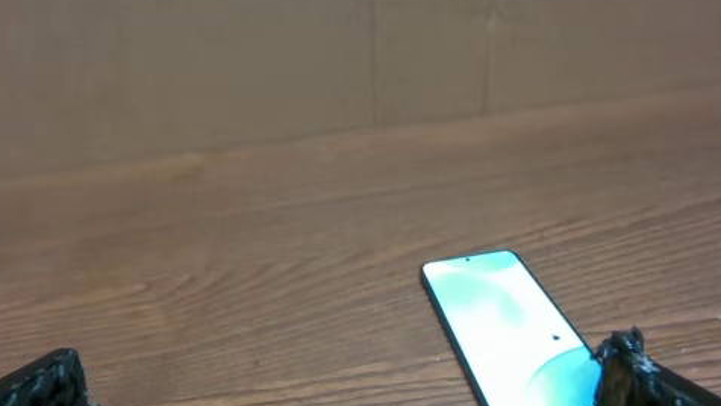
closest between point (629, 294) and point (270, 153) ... Point (629, 294).
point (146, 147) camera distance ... 56.8cm.
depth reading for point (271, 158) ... 56.1cm.
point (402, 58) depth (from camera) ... 59.0cm.
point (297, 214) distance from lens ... 45.4cm.
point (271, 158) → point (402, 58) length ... 19.6cm.
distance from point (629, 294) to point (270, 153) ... 38.3cm.
